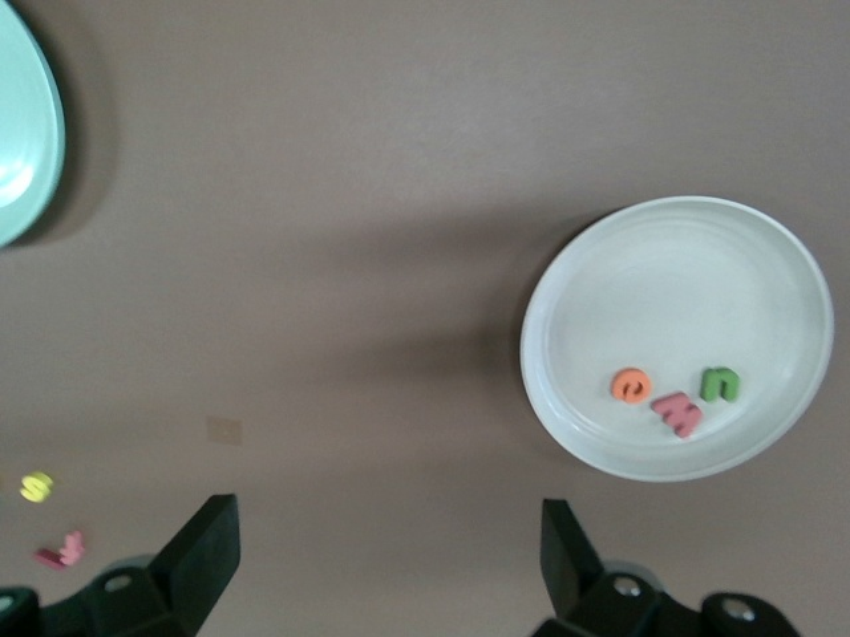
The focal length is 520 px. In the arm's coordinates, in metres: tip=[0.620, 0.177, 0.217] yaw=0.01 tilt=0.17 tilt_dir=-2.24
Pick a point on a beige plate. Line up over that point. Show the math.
Beige plate: at (666, 271)
Where the gripper would land: (442, 327)
Error right in the picture ≈ 0.152 m
Error up in the picture ≈ 0.042 m
Picture right, in the arm's axes = (cos(yaw), sin(yaw)) = (cos(0.01), sin(0.01)) = (1.000, 0.010)
Picture up, in the arm's axes = (-sin(yaw), cos(yaw)) = (-0.010, 1.000)
Move = error right * picture right + error up * picture up = 0.152 * (1.000, 0.010) + 0.042 * (-0.010, 1.000) = (0.152, 0.044) m
Goal = tip + move = (0.620, 0.177) + (0.152, 0.044) = (0.772, 0.221) m
Length of the move = sqrt(0.152^2 + 0.044^2) = 0.158 m
Lined up before the move (within 0.02 m)? 0.158 >= 0.02, so no
